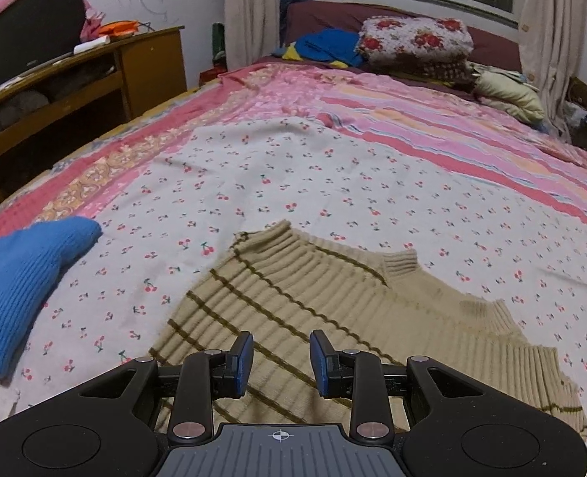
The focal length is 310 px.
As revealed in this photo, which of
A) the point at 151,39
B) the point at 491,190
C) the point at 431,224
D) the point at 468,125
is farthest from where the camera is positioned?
the point at 151,39

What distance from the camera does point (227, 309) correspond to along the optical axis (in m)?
0.243

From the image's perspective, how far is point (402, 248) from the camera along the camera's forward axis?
36.1 centimetres

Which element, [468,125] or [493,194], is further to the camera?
[468,125]

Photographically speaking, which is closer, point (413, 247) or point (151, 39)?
point (413, 247)

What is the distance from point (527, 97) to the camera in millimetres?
1089

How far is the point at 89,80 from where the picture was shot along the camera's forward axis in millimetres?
882

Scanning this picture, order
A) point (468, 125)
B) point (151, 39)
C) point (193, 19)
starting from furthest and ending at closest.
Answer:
point (193, 19) → point (151, 39) → point (468, 125)

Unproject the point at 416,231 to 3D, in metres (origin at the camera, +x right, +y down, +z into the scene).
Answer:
(0.160, -0.011, 0.387)

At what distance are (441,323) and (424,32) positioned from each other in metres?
1.529

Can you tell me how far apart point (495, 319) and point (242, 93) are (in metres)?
0.834

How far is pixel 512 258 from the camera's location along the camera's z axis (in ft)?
1.137

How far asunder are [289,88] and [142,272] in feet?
2.394

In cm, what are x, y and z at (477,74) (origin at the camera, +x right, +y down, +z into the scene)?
(92.8, -84.5, 123.2)

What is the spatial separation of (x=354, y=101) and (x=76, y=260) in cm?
72.1

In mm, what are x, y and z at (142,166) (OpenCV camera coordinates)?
(-272, -136, 515)

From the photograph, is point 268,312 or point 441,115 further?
point 441,115

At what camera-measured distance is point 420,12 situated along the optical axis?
1.523 m

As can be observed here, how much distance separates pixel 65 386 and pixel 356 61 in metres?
1.817

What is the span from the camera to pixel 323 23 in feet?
5.621

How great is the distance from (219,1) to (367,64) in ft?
4.356

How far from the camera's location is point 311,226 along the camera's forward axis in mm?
372

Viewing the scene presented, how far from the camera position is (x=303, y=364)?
0.662 feet
